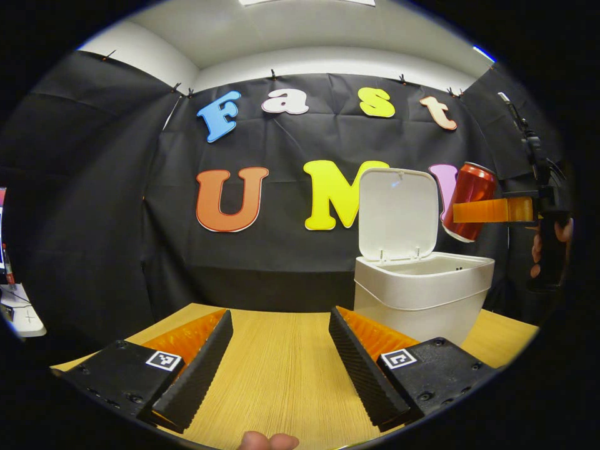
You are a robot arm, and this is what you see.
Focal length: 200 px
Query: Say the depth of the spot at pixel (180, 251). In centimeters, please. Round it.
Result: I'd say 65 centimeters.
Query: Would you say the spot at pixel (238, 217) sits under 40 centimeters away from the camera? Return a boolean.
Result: false
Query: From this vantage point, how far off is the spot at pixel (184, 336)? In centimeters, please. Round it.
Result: Maybe 9 centimeters.
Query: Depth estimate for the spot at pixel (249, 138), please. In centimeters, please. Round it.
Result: Estimated at 75 centimeters.
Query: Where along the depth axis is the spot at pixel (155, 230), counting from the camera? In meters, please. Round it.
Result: Close to 0.63 meters.
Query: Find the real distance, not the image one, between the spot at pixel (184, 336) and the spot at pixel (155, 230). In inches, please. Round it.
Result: Roughly 29 inches in a straight line.
